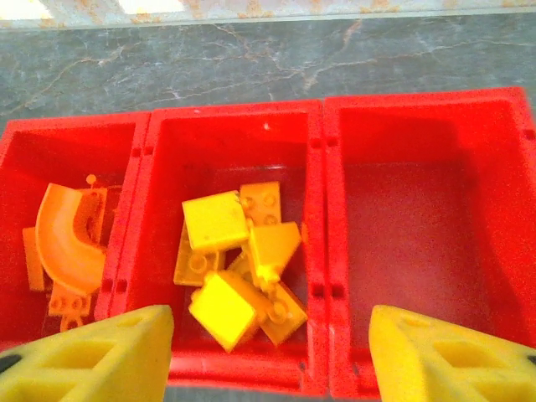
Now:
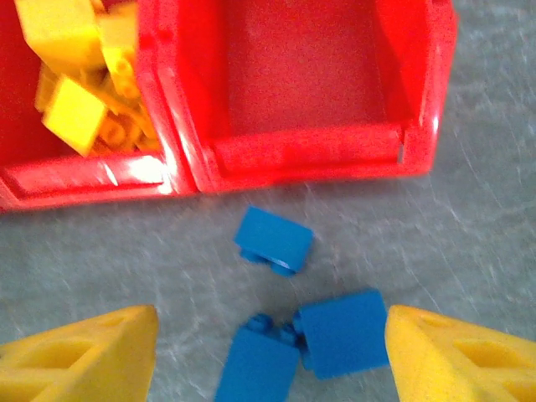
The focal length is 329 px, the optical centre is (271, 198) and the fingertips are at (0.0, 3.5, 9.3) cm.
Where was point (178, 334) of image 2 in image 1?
out of view
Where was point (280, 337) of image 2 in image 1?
out of view
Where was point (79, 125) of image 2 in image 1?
[226, 321]
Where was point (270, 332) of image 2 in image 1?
out of view
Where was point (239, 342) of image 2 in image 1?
out of view
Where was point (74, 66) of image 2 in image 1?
[213, 250]
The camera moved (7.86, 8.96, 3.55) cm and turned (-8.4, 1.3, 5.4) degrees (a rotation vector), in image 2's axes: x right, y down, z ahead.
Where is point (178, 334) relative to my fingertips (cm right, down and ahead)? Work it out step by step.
Same point in image 1: out of view, so can't triangulate
Estimated depth ~ 19.1 cm
Right of the camera = (x - centre x) * depth / focal length = (178 - 271) * 19.1 / 329 = -5.4 cm
Down from the camera = (y - centre y) * depth / focal length = (334 - 198) * 19.1 / 329 = 7.9 cm
From the fingertips = (right, down, depth) - fingertips = (-5.4, 7.9, 19.1) - (0.0, 3.5, 9.3) = (-5.4, 4.4, 9.8) cm
Between the fingers? no
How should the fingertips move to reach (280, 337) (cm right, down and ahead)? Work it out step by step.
Same point in image 1: out of view, so can't triangulate
Estimated depth ~ 15.6 cm
Right of the camera = (x - centre x) * depth / focal length = (280 - 271) * 15.6 / 329 = 0.4 cm
Down from the camera = (y - centre y) * depth / focal length = (337 - 198) * 15.6 / 329 = 6.6 cm
From the fingertips = (right, down, depth) - fingertips = (0.4, 6.6, 15.6) - (0.0, 3.5, 9.3) = (0.4, 3.1, 6.3) cm
Between the fingers? no
